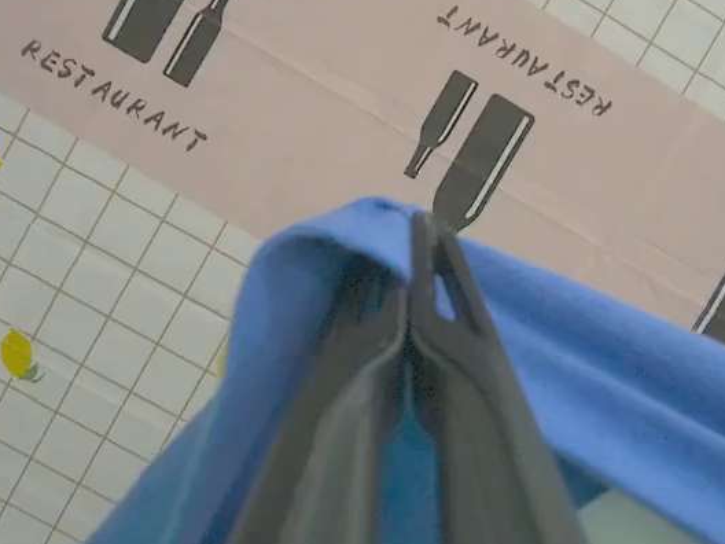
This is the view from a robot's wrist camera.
camera depth of the spot at (x=718, y=305) = 67.3 cm.
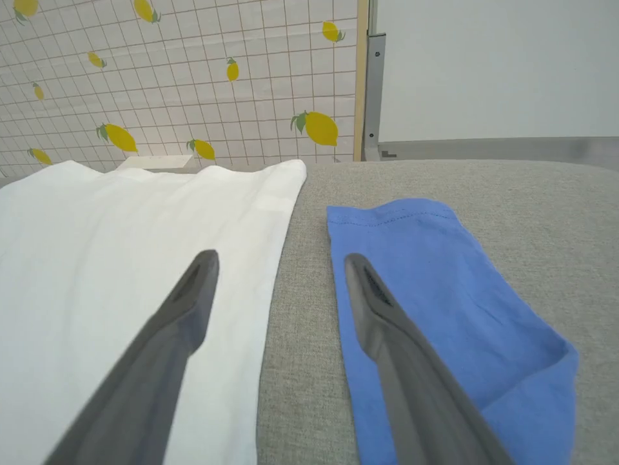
camera depth of the spot at (x=237, y=374) = 16.9 cm.
